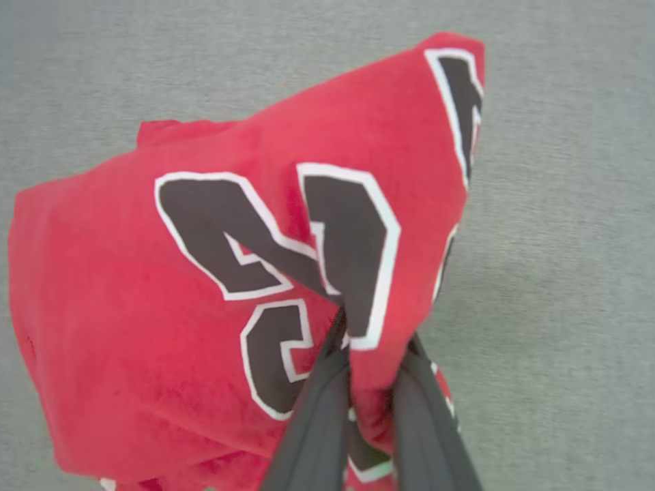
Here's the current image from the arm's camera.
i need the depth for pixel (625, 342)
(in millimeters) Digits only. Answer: 181
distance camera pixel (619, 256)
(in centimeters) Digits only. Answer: 19.4
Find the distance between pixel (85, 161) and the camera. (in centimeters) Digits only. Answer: 23.2
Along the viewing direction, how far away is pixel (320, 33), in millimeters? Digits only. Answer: 257
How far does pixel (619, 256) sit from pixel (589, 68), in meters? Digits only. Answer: 0.147
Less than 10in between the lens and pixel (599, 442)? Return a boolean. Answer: True
